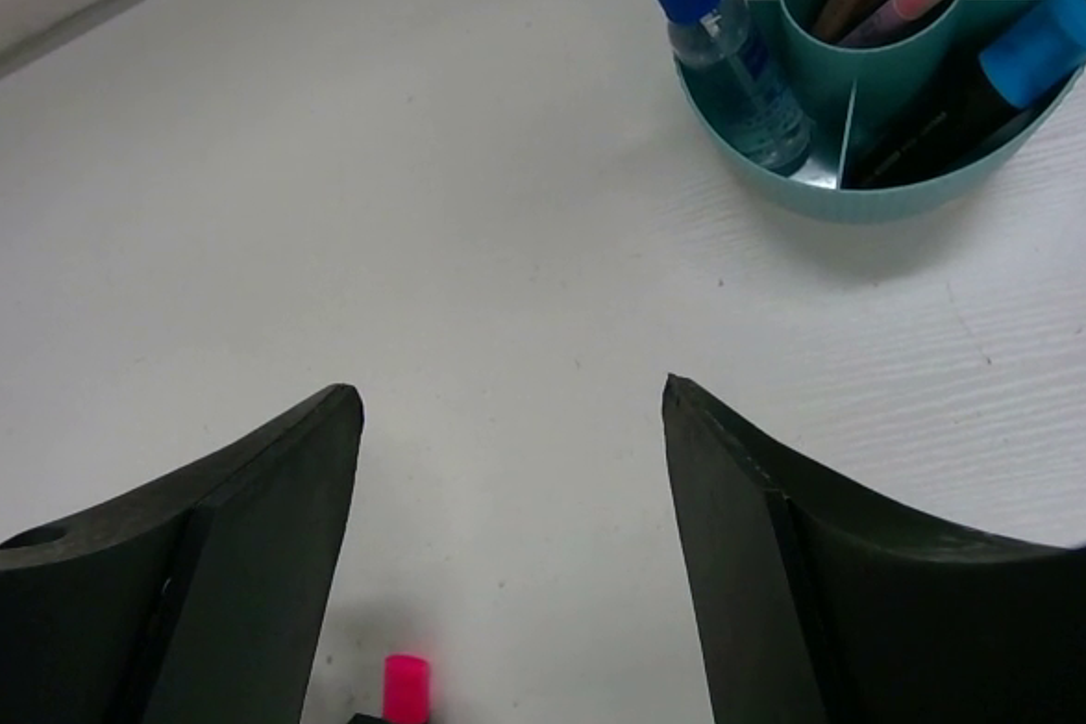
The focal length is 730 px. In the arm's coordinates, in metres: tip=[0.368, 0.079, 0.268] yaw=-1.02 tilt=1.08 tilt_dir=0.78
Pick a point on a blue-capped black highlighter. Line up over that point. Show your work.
Blue-capped black highlighter: pixel (1061, 32)
Going straight down, the gripper lands at: (714, 407)
Error right in the picture ≈ 0.137 m
Error up in the picture ≈ 0.119 m
Picture right, in the arm's axes = (cos(yaw), sin(yaw)) = (cos(-1.02), sin(-1.02)) = (0.523, -0.852)
Picture up, in the arm's axes = (-sin(yaw), cos(yaw)) = (0.852, 0.523)
Move = error right · picture right + error up · picture up = 0.137 · (0.523, -0.852) + 0.119 · (0.852, 0.523) = (0.173, -0.054) m
New position = tip + move = (0.368, 0.079) + (0.173, -0.054) = (0.541, 0.025) m
Length of the move = √(0.173² + (-0.054)²) = 0.181 m
Lined up already (within 0.02 m)? 0.181 ≥ 0.02, so no
